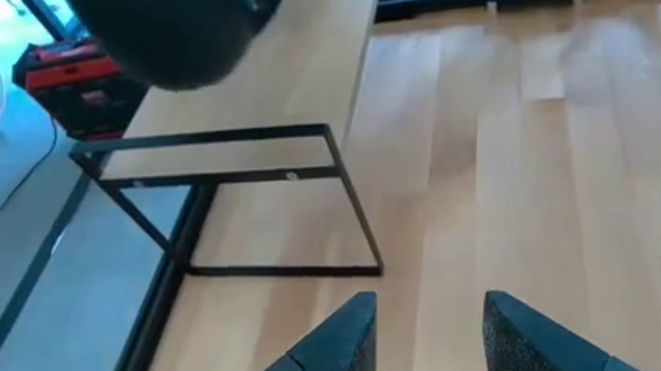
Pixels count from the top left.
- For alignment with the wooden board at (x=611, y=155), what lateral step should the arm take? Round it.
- 21cm to the right to line up with the wooden board at (x=611, y=155).
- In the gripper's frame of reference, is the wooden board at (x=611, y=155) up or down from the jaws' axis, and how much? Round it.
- The TCP, moving up or down in the tool frame to center on the wooden board at (x=611, y=155), needs to go 5cm down.
